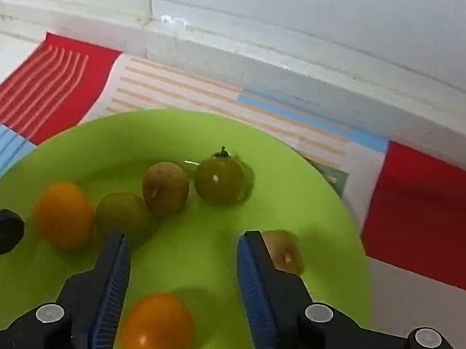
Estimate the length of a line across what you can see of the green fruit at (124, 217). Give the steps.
True span ≈ 3.1 cm
Edge pixels: (95, 210), (153, 225)
Span in the image = √((153 − 95)² + (225 − 210)²) = 60 px
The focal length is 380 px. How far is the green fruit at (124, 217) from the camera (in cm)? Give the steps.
Depth = focal length × true span ÷ span in the image = 380 × 3.1 ÷ 60 = 19.6 cm
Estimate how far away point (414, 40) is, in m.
0.182
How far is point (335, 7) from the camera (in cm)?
19.7
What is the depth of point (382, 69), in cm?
20.5
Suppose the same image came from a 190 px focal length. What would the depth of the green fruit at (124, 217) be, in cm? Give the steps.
Depth = focal length × true span ÷ span in the image = 190 × 3.1 ÷ 60 = 9.8 cm
